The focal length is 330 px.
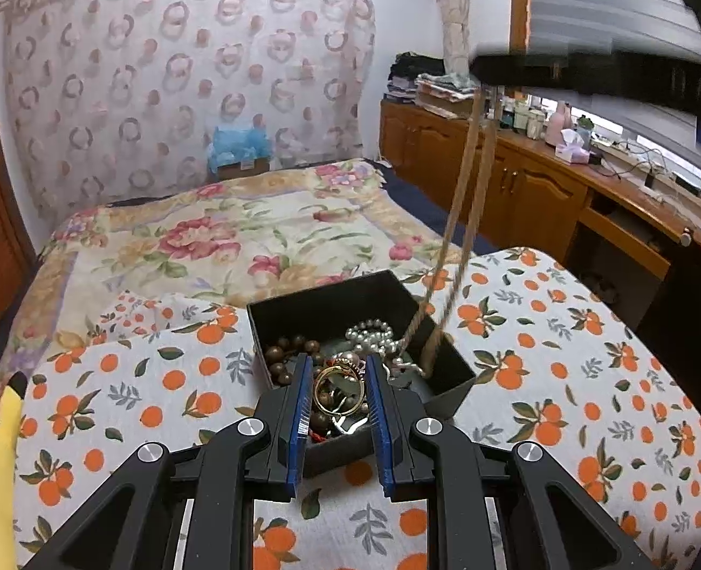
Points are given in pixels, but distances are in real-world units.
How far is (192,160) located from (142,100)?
1.662 ft

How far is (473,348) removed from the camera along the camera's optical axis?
29.9 cm

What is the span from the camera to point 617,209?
99.9 cm

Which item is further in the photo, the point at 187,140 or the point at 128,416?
the point at 187,140

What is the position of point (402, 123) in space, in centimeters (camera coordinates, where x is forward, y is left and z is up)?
(194.4, -34.2, 103.5)

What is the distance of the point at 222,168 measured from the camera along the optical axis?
169.9cm

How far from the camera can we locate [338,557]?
0.515ft

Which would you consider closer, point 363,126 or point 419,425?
point 419,425

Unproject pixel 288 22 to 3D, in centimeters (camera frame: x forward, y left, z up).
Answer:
(147.0, 35.1, 153.2)

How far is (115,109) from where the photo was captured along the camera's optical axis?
1313 millimetres

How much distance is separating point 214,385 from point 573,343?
0.366 meters

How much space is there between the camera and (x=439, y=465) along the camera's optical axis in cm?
6.7

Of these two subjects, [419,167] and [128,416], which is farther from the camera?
[419,167]

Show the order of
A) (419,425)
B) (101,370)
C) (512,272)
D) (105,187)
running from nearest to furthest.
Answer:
(419,425) < (101,370) < (512,272) < (105,187)

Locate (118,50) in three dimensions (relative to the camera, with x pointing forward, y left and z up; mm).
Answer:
(1121, 1247, 1275)

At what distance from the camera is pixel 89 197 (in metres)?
1.500

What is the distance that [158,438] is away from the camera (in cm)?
20.6

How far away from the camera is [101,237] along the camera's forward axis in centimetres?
93.2

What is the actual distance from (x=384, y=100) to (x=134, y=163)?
5.477 feet

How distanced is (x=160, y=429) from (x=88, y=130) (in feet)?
6.496

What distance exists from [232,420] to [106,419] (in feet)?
0.385

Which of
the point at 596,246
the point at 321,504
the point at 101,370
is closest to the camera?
the point at 321,504

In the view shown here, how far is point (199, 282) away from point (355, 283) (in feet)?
2.107
